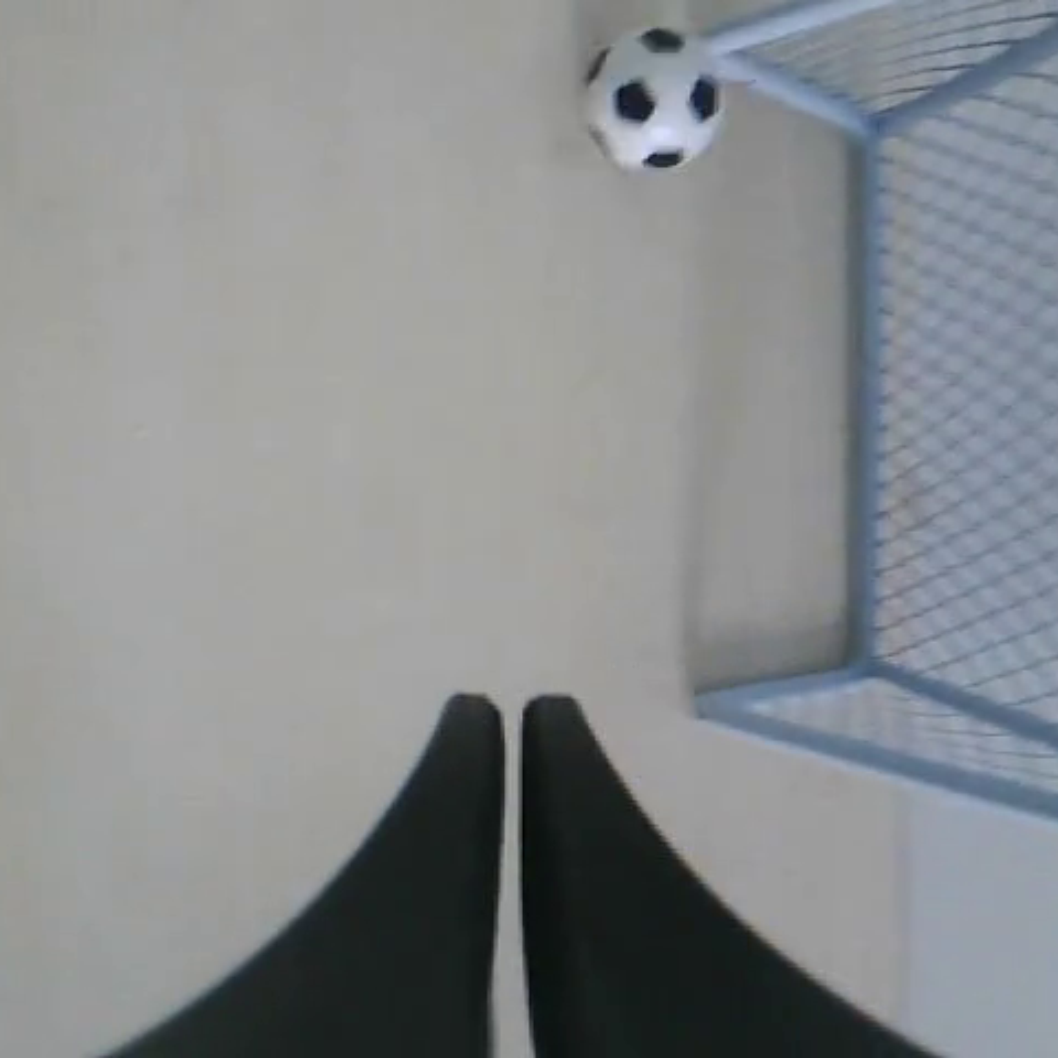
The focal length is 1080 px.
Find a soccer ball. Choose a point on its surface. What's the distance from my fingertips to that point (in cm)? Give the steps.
Where the fingertips would meet: pixel (527, 772), depth: about 12.0 cm
Soccer ball: pixel (651, 87), depth: about 29.2 cm
Forward = object depth - fingertip depth = 29.2 - 12.0 = 17.2 cm
Right of the fingertips: about 3.2 cm
Down from the fingertips: about -13.8 cm
Straight-line distance = sqrt(forward^2 + right^2 + down^2) = sqrt(17.2^2 + 3.2^2 + (-13.8)^2) = 22.3 cm
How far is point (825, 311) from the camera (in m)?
0.372
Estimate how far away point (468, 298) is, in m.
0.272
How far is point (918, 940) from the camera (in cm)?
41.0
